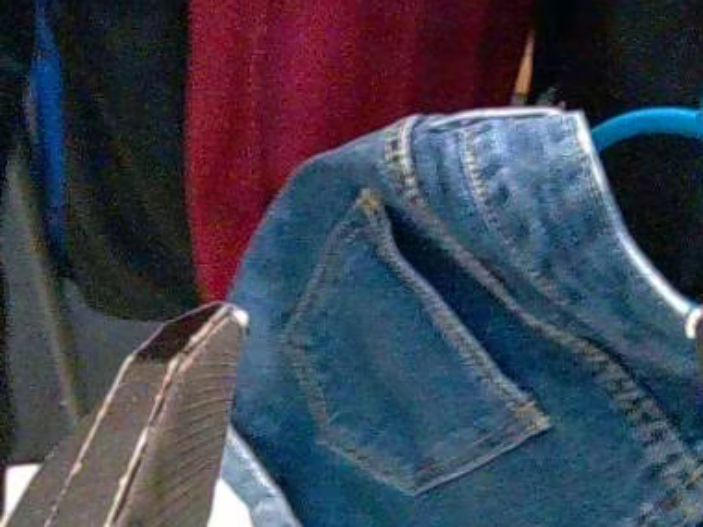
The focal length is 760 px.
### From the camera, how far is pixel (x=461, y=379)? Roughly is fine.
approx. 0.24m

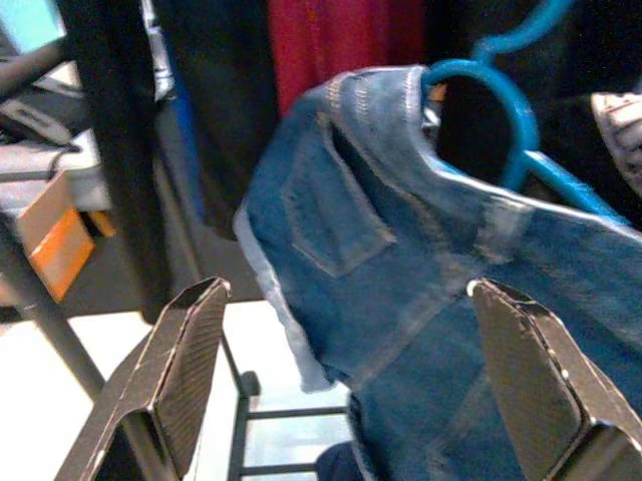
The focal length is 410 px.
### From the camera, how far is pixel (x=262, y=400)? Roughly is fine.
approx. 0.95m

